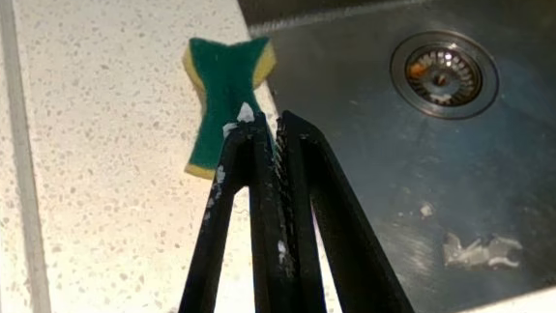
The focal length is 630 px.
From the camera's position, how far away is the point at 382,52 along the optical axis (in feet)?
2.315

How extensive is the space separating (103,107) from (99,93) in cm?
1.2

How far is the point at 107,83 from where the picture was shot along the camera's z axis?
39.9 cm

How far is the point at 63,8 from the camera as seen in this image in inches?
16.77

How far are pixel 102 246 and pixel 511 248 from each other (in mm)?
410

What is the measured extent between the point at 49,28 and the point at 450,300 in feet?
1.336

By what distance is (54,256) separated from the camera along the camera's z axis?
340mm

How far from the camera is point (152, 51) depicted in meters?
0.413

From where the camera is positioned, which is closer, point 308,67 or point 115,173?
point 115,173

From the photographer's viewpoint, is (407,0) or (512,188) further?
(407,0)

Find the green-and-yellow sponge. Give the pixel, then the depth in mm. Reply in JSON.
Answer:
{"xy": [224, 99], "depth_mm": 375}

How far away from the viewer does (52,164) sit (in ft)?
1.204

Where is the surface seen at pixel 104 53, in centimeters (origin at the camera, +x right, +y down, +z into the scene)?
(-11.7, -6.8, 40.9)

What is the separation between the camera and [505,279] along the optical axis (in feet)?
1.938

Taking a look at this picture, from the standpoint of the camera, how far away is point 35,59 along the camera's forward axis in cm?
40.4

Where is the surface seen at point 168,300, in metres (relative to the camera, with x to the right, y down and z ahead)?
(-0.061, 0.079, 0.335)

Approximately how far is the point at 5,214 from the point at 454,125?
0.488m
